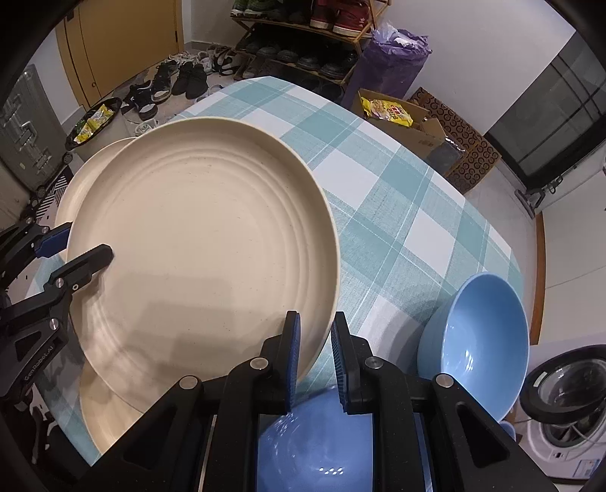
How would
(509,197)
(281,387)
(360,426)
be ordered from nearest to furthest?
(281,387), (360,426), (509,197)

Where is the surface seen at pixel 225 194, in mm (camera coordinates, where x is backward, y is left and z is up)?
(-145, 60, 46)

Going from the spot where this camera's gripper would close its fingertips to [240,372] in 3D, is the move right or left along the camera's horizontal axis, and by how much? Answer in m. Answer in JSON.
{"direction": "left", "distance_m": 0.026}

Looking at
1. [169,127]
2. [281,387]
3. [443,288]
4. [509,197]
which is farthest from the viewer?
[509,197]

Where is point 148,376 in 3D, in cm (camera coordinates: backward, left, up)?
(-11.3, 11.1, -7.6)

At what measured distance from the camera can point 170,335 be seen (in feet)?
0.418

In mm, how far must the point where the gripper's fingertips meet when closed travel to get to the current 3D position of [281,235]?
59

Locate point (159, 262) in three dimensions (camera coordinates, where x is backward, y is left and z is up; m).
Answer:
(-0.135, 0.106, 0.000)

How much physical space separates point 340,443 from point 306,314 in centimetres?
16.8

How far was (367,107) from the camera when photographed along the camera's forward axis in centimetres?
61.8

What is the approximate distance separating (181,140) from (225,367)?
160mm

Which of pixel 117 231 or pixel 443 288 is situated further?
pixel 443 288

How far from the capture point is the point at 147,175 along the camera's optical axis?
5.14 inches

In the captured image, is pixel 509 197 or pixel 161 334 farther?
pixel 509 197

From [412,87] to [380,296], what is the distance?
104.0cm

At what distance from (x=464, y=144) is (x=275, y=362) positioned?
1.138 metres

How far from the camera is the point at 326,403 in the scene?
0.616ft

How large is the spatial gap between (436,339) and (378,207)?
0.185m

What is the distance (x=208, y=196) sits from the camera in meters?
0.143

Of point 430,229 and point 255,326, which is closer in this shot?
point 255,326

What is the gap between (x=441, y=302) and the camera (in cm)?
27.0

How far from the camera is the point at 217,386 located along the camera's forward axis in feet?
0.217

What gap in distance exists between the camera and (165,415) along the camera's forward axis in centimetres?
4.7

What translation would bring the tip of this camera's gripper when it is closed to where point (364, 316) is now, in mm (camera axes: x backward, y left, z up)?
(-114, -53, -22)

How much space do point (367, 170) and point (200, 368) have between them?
312 mm

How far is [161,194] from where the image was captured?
0.443 feet

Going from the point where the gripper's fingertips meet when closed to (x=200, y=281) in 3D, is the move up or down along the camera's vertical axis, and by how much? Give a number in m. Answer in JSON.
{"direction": "up", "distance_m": 0.024}
